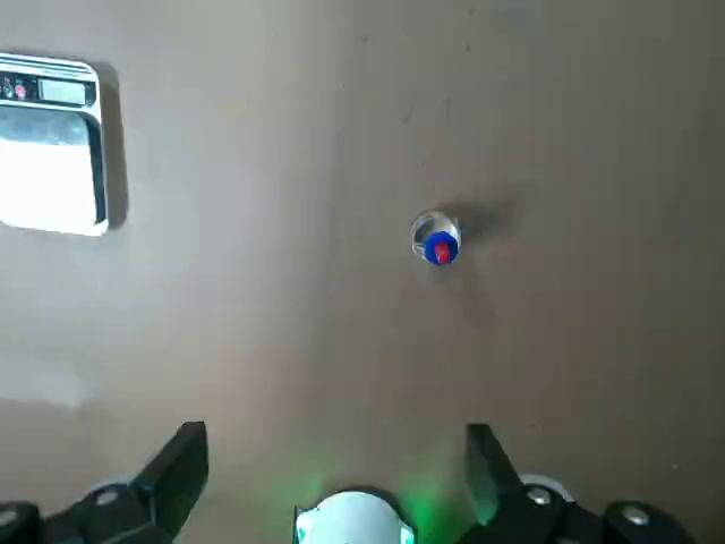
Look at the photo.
From this vantage point, how far off is pixel (332, 67) in m? Format: JSON

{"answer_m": 0.510}

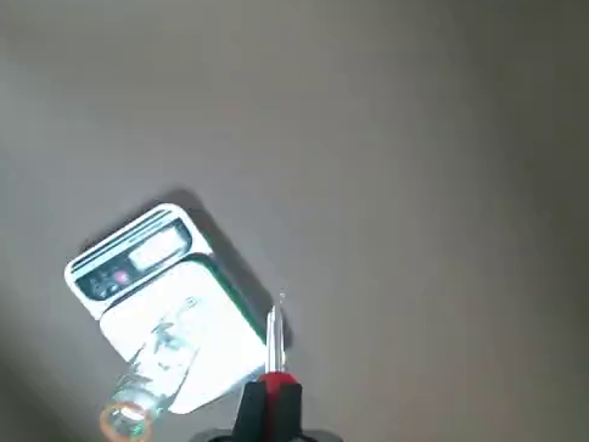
From this vantage point, how far off is pixel (59, 65) in m? Format: JSON

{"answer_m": 0.421}

